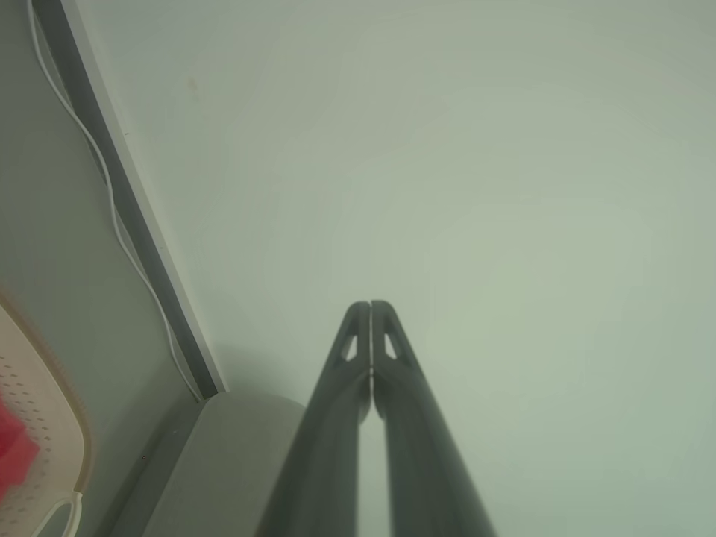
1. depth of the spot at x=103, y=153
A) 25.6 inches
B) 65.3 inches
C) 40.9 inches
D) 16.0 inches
A
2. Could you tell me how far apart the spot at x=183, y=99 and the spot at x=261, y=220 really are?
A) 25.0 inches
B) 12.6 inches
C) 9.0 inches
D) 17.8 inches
C
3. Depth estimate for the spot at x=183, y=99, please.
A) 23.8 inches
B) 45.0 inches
A
